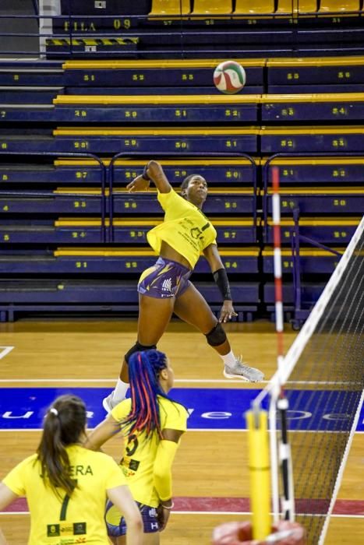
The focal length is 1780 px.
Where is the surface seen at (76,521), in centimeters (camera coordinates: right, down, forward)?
(-44, 103, 738)

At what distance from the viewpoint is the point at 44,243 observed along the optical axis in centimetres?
2697

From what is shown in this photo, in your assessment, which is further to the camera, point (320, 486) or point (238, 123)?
point (238, 123)

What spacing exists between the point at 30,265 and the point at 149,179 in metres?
11.1

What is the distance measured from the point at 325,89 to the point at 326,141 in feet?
3.29

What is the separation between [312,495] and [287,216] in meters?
16.4

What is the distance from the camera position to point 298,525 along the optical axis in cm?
548

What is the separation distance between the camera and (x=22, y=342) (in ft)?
77.7

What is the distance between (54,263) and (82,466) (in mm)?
19286

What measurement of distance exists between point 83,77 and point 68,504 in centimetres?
2138

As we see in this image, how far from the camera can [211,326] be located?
1696cm

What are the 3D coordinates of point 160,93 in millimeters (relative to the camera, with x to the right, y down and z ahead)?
(-343, -2812, 27937)

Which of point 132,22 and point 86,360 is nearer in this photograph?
point 86,360

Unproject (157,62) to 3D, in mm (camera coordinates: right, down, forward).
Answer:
(-385, -3346, 28310)

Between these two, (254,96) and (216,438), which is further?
(254,96)

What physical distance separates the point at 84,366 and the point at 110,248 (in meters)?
6.22

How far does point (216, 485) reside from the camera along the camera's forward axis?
529 inches

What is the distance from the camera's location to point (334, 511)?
484 inches

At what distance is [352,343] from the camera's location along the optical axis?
20.2m

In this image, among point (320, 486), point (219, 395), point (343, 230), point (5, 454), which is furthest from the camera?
point (343, 230)

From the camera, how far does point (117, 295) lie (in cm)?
2635

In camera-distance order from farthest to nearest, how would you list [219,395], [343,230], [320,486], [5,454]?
[343,230] → [219,395] → [5,454] → [320,486]

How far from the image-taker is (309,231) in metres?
26.5
